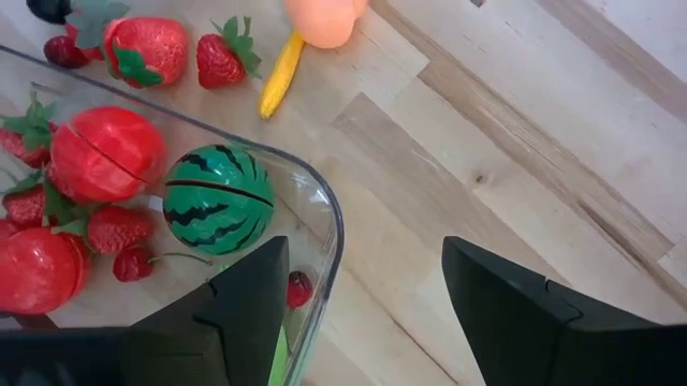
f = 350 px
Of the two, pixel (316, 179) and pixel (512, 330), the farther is pixel (316, 179).
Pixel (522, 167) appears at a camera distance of 8.6 inches.
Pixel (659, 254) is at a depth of 8.2 inches.
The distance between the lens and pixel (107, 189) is 7.6 inches.
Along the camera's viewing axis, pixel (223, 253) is 7.6 inches out.
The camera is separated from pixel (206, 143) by 9.5 inches.
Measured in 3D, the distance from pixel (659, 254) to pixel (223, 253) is 10.1 inches.
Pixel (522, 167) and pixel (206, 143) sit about 8.2 inches from each other.
